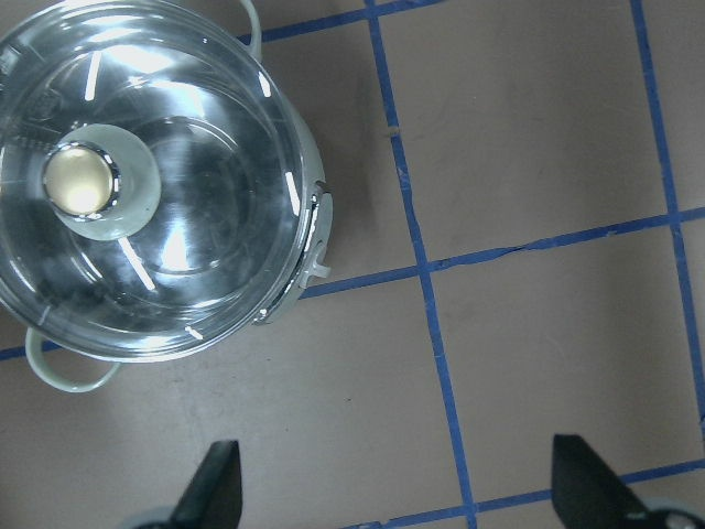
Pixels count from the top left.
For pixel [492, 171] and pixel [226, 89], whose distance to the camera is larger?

pixel [492, 171]

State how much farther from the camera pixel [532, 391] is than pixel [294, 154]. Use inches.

5.5 inches

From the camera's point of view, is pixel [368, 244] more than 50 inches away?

no

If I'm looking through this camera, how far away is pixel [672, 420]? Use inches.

19.1 inches

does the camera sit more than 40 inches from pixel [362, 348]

no

